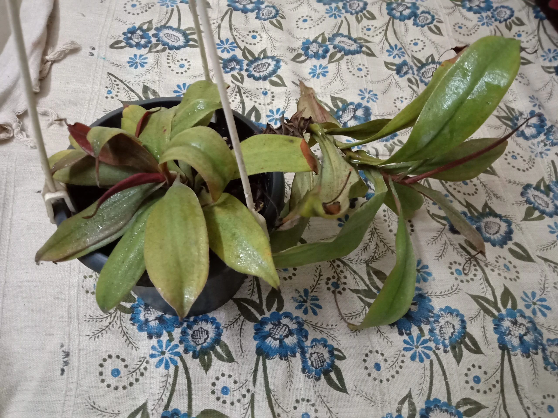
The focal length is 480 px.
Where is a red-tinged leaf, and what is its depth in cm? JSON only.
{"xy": [127, 185], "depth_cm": 31.9}
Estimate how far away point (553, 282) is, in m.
0.465
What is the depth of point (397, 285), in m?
0.365
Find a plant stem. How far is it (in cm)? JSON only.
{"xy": [465, 157], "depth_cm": 35.8}
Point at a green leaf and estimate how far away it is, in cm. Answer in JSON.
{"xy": [394, 284], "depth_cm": 36.3}
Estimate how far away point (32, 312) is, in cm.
41.0
